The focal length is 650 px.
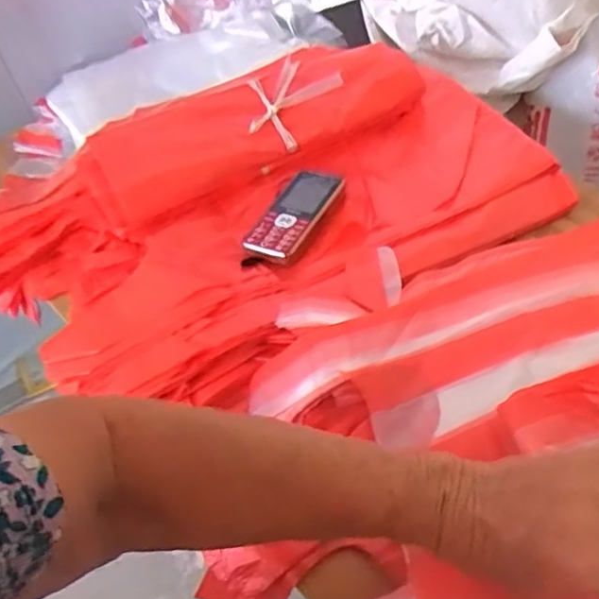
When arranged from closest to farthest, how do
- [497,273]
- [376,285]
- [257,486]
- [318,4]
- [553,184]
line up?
1. [257,486]
2. [497,273]
3. [376,285]
4. [553,184]
5. [318,4]

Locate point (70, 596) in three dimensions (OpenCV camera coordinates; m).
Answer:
(-0.302, 0.396, 0.870)

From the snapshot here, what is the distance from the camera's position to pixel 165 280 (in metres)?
0.596

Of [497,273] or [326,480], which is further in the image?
[497,273]

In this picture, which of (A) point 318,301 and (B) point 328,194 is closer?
(A) point 318,301

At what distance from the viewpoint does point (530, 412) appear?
381 mm

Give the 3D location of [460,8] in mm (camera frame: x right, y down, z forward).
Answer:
(202, -360, 812)

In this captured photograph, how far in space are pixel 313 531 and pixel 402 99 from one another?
51.3 cm

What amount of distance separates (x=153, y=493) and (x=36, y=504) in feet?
0.200

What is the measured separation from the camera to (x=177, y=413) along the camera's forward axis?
1.115 ft

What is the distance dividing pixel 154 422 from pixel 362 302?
0.266 m

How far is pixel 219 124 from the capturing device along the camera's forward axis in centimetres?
68.2

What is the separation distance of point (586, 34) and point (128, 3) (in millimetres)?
644

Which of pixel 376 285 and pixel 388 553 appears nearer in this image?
pixel 388 553

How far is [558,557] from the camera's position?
304 millimetres

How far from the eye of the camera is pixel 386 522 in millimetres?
338

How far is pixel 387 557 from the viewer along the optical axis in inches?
16.76

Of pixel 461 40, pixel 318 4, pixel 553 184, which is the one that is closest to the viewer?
pixel 553 184

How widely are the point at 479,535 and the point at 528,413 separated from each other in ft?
0.295

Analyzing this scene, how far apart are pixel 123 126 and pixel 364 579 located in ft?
1.699

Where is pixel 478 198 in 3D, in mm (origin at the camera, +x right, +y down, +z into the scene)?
(178, -99, 632)

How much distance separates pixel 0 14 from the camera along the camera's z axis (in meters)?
0.901

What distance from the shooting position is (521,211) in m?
0.622
